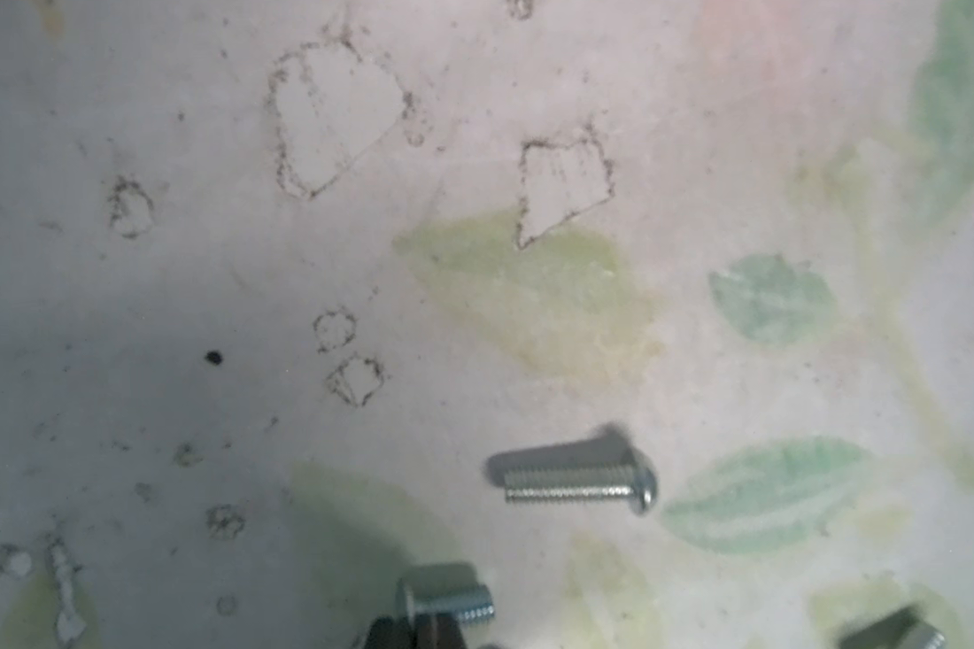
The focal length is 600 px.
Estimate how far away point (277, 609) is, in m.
0.10
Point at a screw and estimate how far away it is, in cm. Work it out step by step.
Position in the image: (625, 479)
Edges: (511, 470), (656, 483)
Size in pixels = √((656 - 511)² + (483 - 470)²) = 146 px
Actual size ≈ 2.3 cm
Distance from the camera = focal length · actual size / size in pixels = 600 · 2.3 / 146 = 9.5 cm
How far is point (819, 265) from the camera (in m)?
0.10
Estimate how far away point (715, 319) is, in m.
0.10
